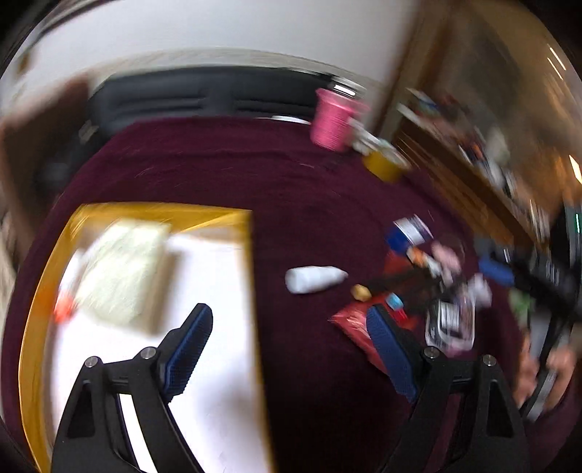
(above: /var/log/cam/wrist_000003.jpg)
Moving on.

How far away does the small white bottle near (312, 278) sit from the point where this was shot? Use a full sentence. Seen from the camera, the small white bottle near (312, 278) lies at a depth of 22.8 centimeters.
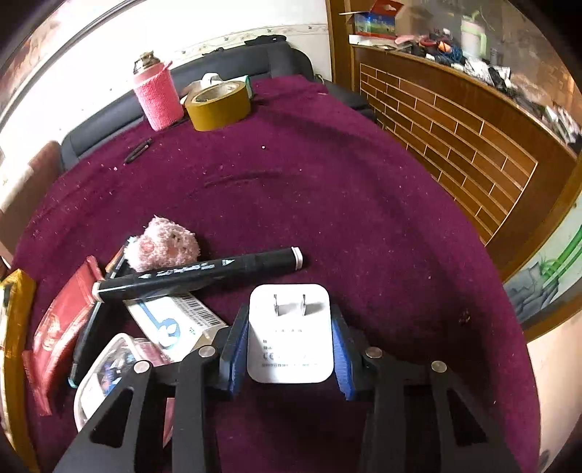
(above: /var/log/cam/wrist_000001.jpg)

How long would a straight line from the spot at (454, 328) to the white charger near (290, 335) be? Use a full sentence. The actual distance between the spot at (454, 328) and the white charger near (290, 335) is close to 10.3 centimeters.
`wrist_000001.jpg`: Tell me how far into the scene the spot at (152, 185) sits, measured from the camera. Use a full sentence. The distance from the camera to the spot at (152, 185) is 23.8 centimeters.
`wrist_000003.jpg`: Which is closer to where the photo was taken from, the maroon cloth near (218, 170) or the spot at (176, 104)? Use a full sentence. When the maroon cloth near (218, 170) and the spot at (176, 104) are compared by distance to the camera, the closer is the maroon cloth near (218, 170).
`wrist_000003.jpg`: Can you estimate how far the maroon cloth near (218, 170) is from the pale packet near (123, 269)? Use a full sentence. Going straight from the pale packet near (123, 269) to the maroon cloth near (218, 170) covers 25.2 centimeters.
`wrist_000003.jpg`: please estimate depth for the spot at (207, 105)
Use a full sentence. The spot at (207, 105) has a depth from the camera of 109.4 centimeters.
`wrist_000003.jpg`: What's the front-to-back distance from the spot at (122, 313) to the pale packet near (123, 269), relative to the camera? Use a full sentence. Seen from the camera, the pale packet near (123, 269) lies further off than the spot at (122, 313) by about 2.3 centimeters.
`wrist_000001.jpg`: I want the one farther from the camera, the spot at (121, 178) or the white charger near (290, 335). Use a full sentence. Looking at the spot at (121, 178) and the white charger near (290, 335), the one further back is the spot at (121, 178).
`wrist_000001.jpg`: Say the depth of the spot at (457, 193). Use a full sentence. Looking through the camera, the spot at (457, 193) is about 59.9 centimeters away.
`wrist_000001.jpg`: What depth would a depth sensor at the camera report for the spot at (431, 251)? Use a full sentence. The camera sees the spot at (431, 251) at a depth of 14.0 centimeters.
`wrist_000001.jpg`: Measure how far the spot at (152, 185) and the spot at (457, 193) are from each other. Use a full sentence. The distance from the spot at (152, 185) to the spot at (457, 193) is 85.4 centimeters.
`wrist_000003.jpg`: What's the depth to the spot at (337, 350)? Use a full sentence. Looking through the camera, the spot at (337, 350) is about 19.7 centimeters away.
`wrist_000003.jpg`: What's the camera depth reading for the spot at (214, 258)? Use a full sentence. The z-distance from the camera to the spot at (214, 258) is 23.4 centimeters.
